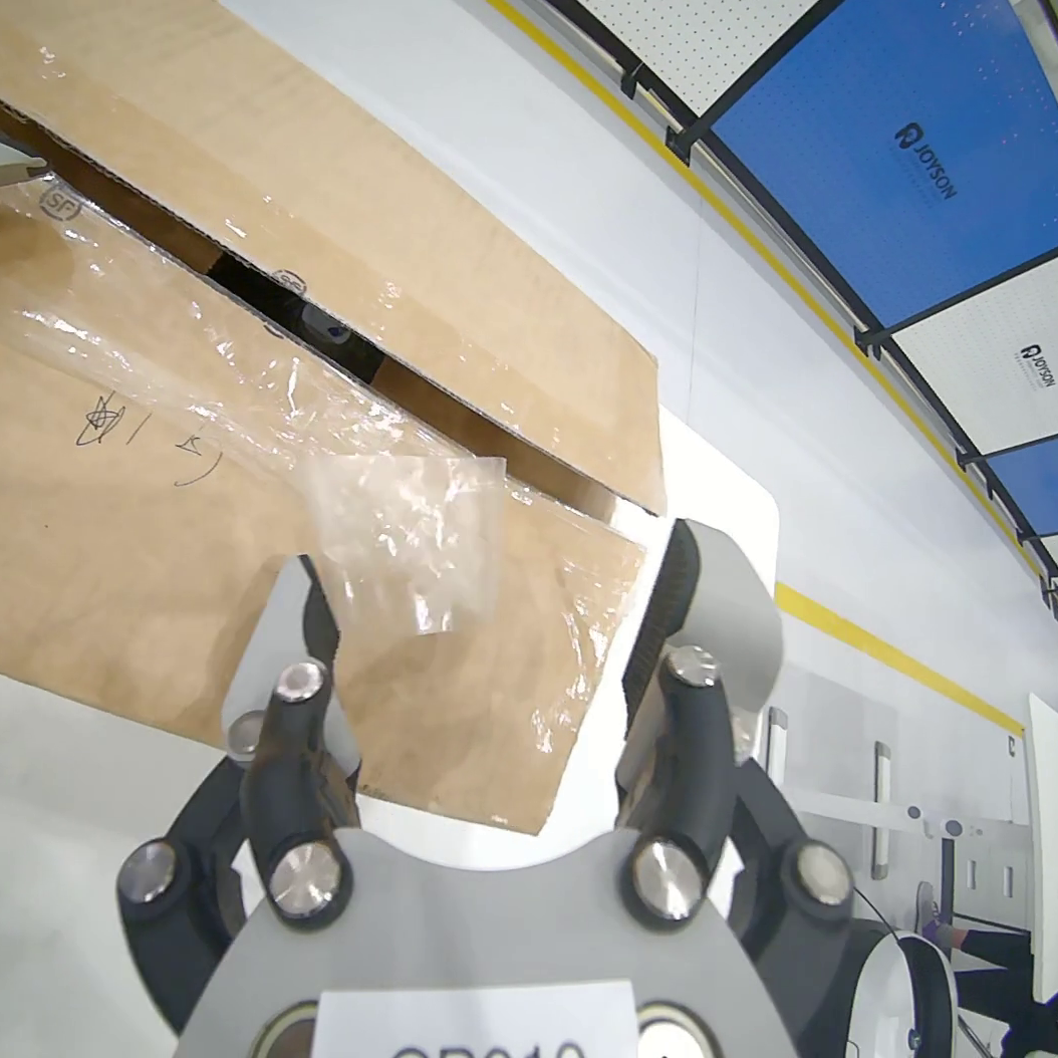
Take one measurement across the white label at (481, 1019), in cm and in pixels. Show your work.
Actual size ≈ 3.8 cm
Edges: (317, 1019), (636, 1019)
Apparent size = 636 - 317 = 319 px
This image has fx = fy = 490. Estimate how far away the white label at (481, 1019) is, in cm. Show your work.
Distance from the camera = focal length · actual size / apparent size = 490 · 3.8 / 319 = 5.8 cm
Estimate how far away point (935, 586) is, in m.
2.358
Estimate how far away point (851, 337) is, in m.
2.364
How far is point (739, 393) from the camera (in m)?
1.725
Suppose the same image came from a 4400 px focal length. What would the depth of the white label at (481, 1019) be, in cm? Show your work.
Distance from the camera = focal length · actual size / apparent size = 4400 · 3.8 / 319 = 52.4 cm
